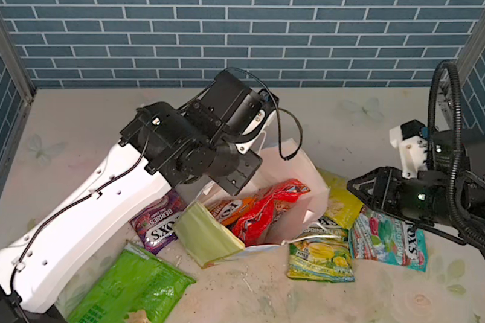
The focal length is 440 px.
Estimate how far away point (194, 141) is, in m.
0.459
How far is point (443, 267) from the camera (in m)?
0.917
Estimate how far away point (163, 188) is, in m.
0.469
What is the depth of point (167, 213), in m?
0.961
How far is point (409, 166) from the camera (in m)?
0.649
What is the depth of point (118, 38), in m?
1.134
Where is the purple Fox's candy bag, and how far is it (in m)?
(156, 226), 0.943 m
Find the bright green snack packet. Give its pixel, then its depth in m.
(128, 307), 0.825 m
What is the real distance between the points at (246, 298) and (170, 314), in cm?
15.0
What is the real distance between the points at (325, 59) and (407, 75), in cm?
25.2
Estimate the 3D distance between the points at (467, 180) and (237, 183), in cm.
28.5
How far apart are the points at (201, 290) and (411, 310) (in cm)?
41.0
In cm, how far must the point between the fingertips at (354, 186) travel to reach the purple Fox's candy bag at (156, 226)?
43.2
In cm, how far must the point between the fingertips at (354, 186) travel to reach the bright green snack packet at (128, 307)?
46.6
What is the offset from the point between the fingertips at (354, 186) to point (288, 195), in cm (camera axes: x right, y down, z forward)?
-9.7, 2.7, 8.4
